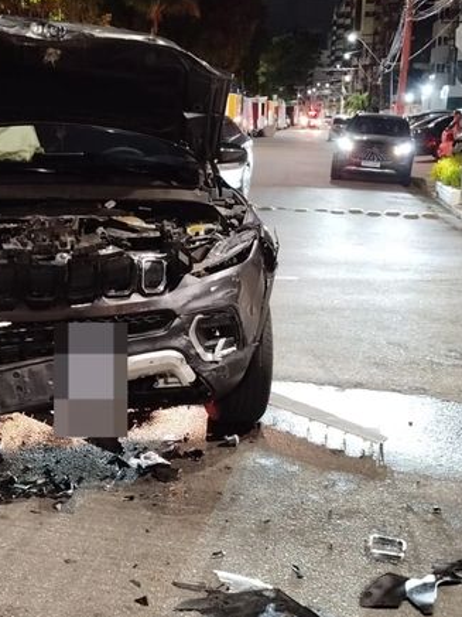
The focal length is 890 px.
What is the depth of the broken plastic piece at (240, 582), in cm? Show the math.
Edge pixels: (215, 575), (273, 587)
Physical span ≈ 22.1 cm
Apparent span = √((273 - 215)² + (587 - 575)²) = 59 px
Distance = focal length × physical span / apparent span = 890 × 22.1 / 59 = 333.4 cm
